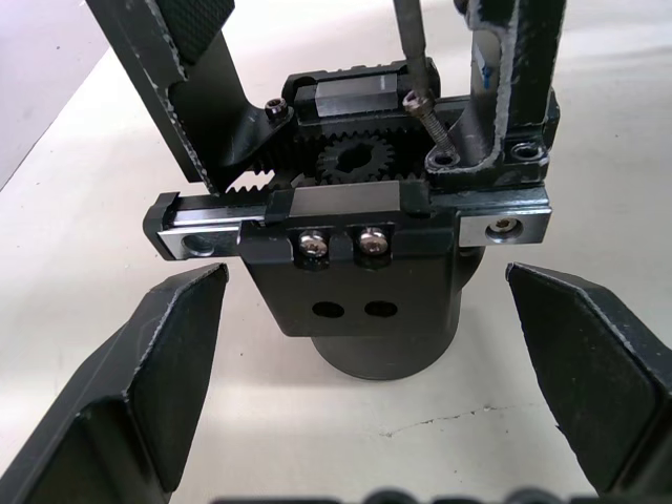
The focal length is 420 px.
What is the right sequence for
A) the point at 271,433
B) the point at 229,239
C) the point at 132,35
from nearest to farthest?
the point at 132,35, the point at 229,239, the point at 271,433

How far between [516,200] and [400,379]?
0.061 metres

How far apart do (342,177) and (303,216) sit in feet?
0.059

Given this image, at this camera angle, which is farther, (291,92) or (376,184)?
(291,92)

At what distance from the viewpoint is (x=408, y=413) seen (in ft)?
0.343

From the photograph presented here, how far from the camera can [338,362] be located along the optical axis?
0.365 feet

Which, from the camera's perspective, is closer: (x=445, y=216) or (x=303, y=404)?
(x=445, y=216)

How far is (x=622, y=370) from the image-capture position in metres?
0.062

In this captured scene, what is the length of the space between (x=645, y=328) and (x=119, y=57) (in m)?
0.093

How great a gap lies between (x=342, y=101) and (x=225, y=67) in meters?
0.025

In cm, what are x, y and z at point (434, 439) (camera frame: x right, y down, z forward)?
(2.3, 4.4, 10.0)

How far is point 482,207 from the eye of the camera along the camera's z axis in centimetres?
7.0

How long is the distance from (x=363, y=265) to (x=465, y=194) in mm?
22

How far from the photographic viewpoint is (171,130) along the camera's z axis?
71mm

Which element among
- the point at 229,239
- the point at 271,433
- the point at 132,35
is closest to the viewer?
the point at 132,35

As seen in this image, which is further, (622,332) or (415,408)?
(415,408)

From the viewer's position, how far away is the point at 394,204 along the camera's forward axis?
68mm

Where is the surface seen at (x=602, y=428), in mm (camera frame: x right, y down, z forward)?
(44, 29, 68)

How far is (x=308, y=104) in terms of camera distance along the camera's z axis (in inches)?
3.68

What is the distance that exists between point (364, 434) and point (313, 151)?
7.0 cm

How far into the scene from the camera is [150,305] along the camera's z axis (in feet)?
0.255

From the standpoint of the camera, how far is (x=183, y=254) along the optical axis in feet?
0.279

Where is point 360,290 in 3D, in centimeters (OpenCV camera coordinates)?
(0.4, 0.6, 7.2)
